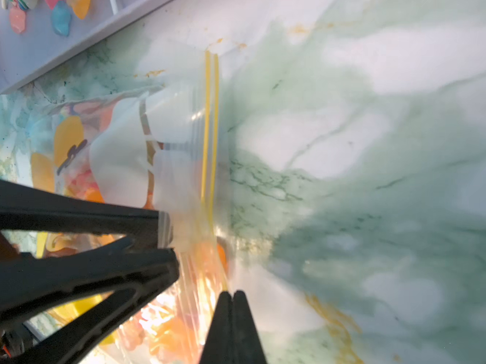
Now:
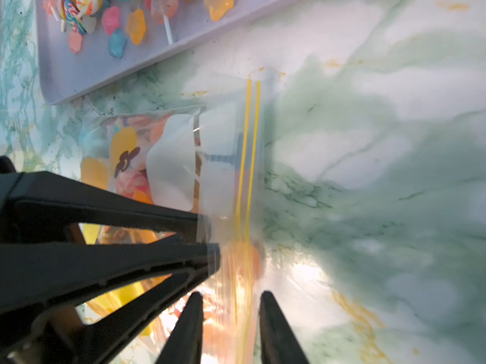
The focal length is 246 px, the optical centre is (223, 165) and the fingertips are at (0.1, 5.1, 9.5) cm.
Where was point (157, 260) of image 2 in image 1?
[79, 278]
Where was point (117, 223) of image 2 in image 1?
[39, 227]
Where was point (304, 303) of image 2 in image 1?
[275, 306]
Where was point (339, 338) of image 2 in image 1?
[313, 344]
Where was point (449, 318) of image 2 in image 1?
[433, 320]
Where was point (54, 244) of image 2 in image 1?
out of view
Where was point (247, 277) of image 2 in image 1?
[214, 279]
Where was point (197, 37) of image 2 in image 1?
[142, 3]
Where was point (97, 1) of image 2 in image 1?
out of view
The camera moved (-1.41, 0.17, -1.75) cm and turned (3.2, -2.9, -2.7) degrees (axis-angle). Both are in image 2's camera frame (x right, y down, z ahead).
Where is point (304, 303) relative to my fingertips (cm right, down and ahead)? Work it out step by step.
In image 1: (275, 306)
Lens distortion: small
With the camera's turn undone = (275, 306) rotated by (-3.2, 2.9, 2.7) degrees = (283, 329)
Disparity in y = 329 − 303 = 26 px
Pixels from centre = 329 − 165 = 164 px
Depth = (focal length × move down − pixels from centre × move ahead) / disparity = (246 × 0.17 − 164 × (-1.75)) / 26 = (41.82 − (-287)) / 26 = 328.82 / 26 = 12.6 cm
Right of the camera ≈ 4.2 cm
Down from the camera ≈ 6.6 cm
From the fingertips = (right, down, depth) − fingertips = (4.2, 6.6, 12.6) − (0.1, 5.1, 9.5) = (4.1, 1.5, 3.1) cm
Between the fingers? no
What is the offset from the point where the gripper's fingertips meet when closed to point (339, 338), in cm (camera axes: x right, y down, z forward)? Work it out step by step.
In image 1: (313, 344)
Lens distortion: small
With the camera's turn undone = (313, 344) rotated by (-3.2, 2.9, 2.7) degrees = (322, 375)
Disparity in y = 375 − 338 = 37 px
Pixels from centre = 375 − 165 = 210 px
Depth = (focal length × move down − pixels from centre × move ahead) / disparity = (246 × 0.17 − 210 × (-1.75)) / 37 = (41.82 − (-367.5)) / 37 = 409.32 / 37 = 11.1 cm
Right of the camera ≈ 5.2 cm
Down from the camera ≈ 7.3 cm
From the fingertips = (right, down, depth) − fingertips = (5.2, 7.3, 11.1) − (0.1, 5.1, 9.5) = (5.1, 2.2, 1.6) cm
Between the fingers? no
